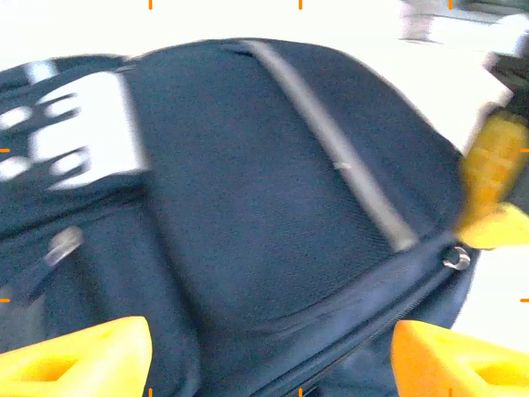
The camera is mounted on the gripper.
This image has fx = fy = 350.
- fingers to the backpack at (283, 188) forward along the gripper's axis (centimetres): 12
